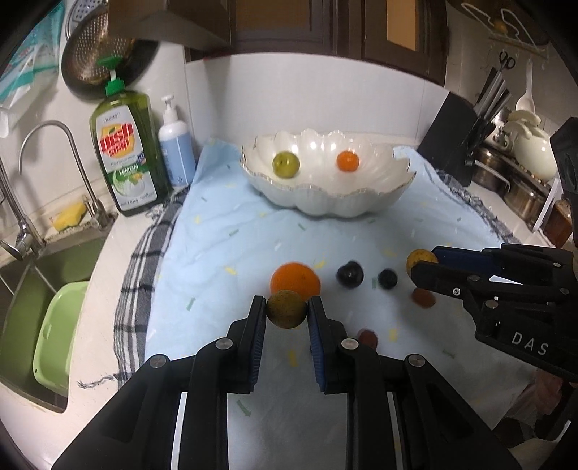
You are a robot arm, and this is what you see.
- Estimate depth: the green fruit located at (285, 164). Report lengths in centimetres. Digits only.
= 36.1
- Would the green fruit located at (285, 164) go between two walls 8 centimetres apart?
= Yes.
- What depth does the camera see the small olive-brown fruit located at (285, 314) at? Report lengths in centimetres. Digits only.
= 11.0
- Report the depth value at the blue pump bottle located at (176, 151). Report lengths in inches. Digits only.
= 12.9
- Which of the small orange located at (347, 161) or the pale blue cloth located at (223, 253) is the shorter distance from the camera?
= pale blue cloth
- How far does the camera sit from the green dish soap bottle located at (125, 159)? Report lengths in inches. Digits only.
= 10.5
